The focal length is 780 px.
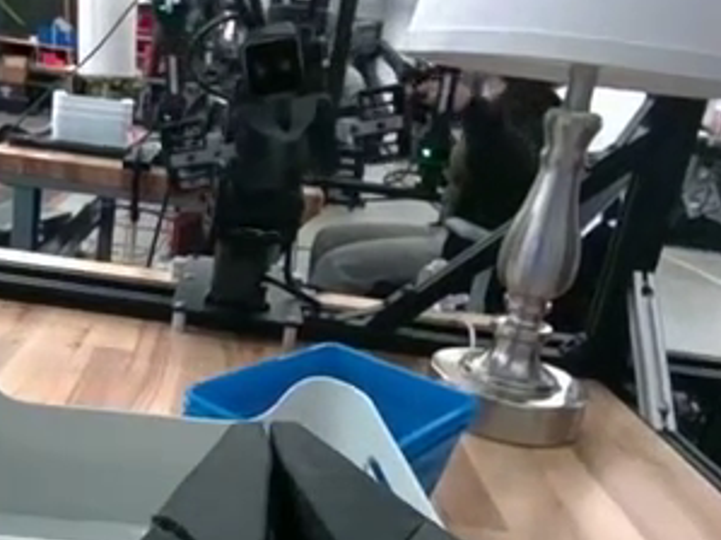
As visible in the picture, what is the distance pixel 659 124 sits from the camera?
2.455 ft

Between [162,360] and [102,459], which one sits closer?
[102,459]

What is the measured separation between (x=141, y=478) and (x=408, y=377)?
0.215 metres

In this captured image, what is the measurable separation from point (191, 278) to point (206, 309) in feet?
0.285

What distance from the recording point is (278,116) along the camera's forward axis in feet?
2.242

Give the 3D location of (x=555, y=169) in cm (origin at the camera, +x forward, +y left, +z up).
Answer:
(63.7, -14.3, 7.4)

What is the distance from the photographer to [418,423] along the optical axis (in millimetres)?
500

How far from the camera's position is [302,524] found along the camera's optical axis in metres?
0.082

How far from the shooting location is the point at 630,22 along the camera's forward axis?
0.503 metres

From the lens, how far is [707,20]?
1.663 feet

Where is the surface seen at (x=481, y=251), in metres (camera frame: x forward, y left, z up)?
(0.781, -0.110, 0.016)

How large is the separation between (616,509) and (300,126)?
380 millimetres

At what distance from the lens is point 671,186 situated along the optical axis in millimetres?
769

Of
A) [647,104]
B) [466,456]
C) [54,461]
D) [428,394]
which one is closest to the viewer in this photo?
[54,461]

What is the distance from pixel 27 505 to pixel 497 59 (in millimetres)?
401

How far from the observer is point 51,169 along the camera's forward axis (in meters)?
1.739

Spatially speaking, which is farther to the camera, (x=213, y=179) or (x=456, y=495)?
(x=213, y=179)

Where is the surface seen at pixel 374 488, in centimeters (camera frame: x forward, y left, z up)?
(8.2, -0.1, -2.3)

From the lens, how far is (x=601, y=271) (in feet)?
2.659

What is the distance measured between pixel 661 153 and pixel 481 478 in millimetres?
359

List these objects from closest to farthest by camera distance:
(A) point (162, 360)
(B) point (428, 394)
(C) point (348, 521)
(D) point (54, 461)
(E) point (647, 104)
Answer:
1. (C) point (348, 521)
2. (D) point (54, 461)
3. (B) point (428, 394)
4. (A) point (162, 360)
5. (E) point (647, 104)

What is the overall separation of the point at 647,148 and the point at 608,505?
1.106 feet

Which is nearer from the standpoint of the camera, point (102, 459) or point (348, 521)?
point (348, 521)
